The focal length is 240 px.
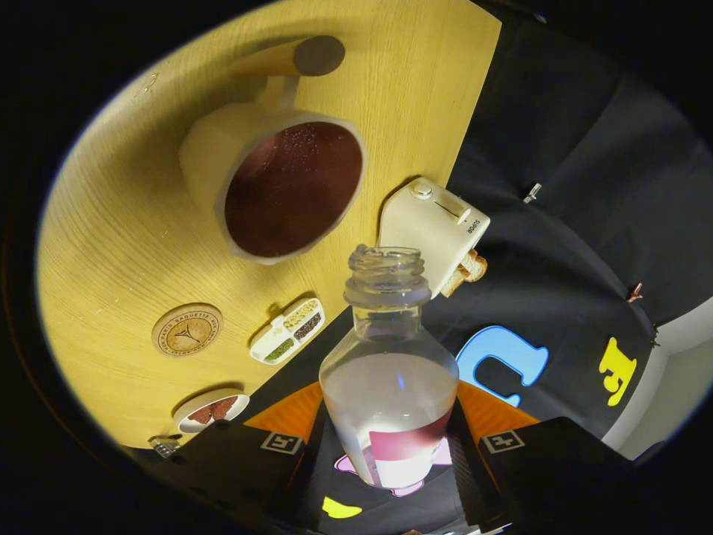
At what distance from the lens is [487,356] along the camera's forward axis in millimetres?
577

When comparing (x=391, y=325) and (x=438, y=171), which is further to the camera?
(x=438, y=171)

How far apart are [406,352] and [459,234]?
0.976ft

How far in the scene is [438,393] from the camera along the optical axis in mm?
78

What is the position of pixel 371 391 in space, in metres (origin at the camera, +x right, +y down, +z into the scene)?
(0.004, 0.053, 0.079)

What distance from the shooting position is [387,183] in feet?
1.161

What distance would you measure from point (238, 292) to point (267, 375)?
28.1cm

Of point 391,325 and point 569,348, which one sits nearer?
point 391,325

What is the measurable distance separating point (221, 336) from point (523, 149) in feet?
3.355

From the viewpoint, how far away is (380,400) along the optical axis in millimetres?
77

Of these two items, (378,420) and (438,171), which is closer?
(378,420)

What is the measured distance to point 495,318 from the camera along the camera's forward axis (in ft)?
2.080

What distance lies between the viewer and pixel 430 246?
359mm

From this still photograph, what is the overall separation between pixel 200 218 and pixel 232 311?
140 mm

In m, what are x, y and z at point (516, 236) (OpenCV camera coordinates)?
(0.602, -0.144, 0.776)

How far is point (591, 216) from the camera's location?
571 millimetres

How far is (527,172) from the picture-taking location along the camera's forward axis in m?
0.681

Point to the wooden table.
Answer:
(120, 245)
